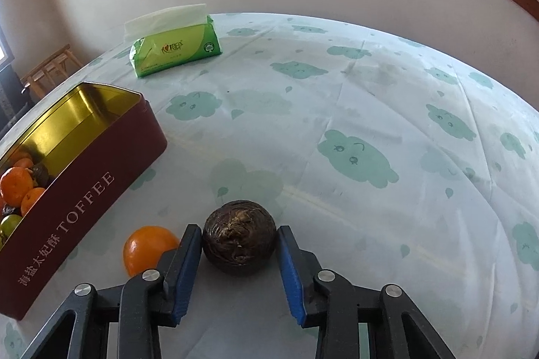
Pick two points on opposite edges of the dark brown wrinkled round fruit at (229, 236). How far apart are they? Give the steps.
Actual size: about 3.6 cm
Edges: (203, 235), (275, 240)
Size in the image = sqrt((275 - 203)^2 + (240 - 235)^2) = 72 px
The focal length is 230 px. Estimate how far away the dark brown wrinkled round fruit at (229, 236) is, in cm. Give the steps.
Distance = focal length * actual size / size in the image = 230 * 3.6 / 72 = 11.5 cm
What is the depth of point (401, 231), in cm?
11.4
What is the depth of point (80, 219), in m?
0.144
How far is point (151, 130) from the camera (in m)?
0.176
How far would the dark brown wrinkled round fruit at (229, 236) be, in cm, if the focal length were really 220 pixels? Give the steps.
Distance = focal length * actual size / size in the image = 220 * 3.6 / 72 = 11.0 cm
